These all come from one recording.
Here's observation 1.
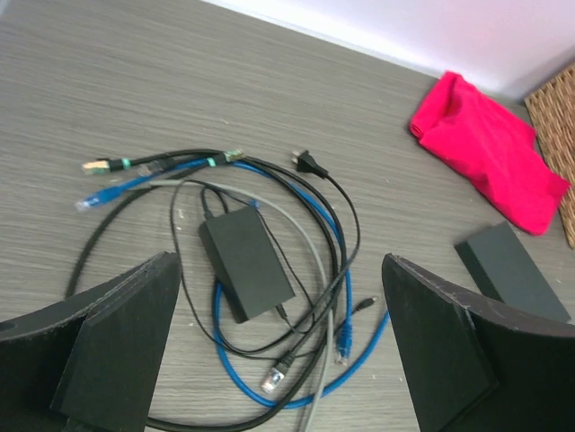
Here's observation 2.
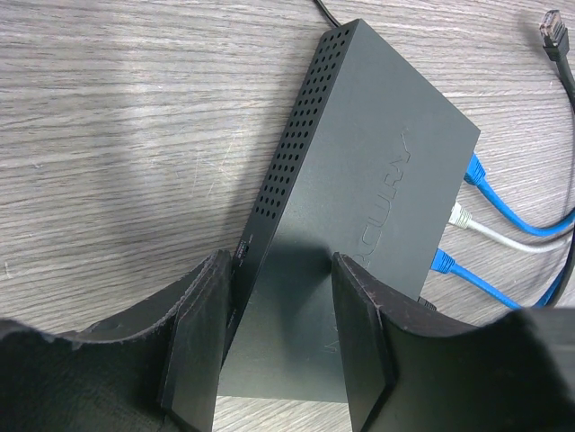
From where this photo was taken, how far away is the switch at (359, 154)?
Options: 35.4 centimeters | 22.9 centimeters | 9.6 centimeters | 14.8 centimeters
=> 14.8 centimeters
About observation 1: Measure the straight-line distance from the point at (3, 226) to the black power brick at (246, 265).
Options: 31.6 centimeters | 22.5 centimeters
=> 22.5 centimeters
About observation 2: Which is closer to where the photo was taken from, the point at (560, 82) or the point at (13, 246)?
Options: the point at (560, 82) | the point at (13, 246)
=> the point at (13, 246)
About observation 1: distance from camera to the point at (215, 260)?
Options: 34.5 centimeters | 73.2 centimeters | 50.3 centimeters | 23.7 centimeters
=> 34.5 centimeters
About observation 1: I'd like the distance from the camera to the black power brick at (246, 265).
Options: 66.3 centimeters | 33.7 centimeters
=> 33.7 centimeters
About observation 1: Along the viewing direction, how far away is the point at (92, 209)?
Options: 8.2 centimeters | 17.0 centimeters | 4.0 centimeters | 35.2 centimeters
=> 35.2 centimeters
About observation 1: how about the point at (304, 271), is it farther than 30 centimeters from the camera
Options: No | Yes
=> Yes
